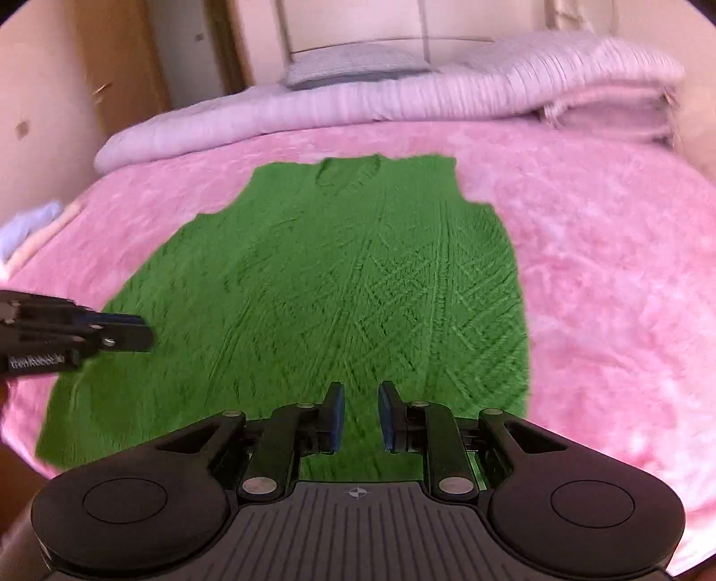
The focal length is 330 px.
Query: Is the separation between pixel column 418, row 62 and the camera under 1 meter? Answer yes or no.
Result: Yes
Query: Seen from the camera, which is farther off, pixel column 509, row 166 or pixel column 462, row 94?
Result: Pixel column 462, row 94
Query: Work out whether pixel column 595, row 116 or pixel column 606, row 172 is the more distant one.
Result: Pixel column 595, row 116
Query: Please report the distance between the lens and pixel column 222, row 65. Measure in m.
Result: About 1.671 meters
